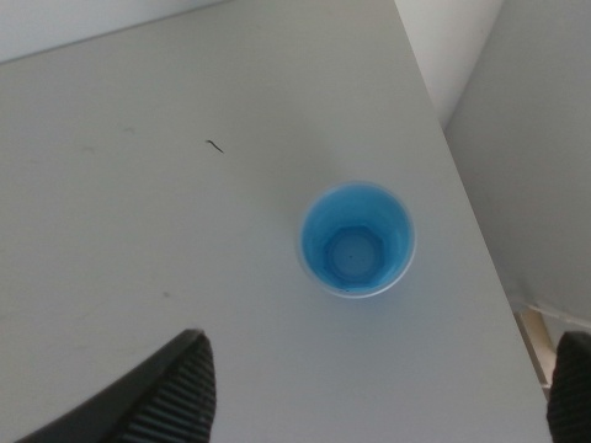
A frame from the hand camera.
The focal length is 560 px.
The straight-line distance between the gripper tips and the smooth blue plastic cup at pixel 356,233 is 29.6 cm.
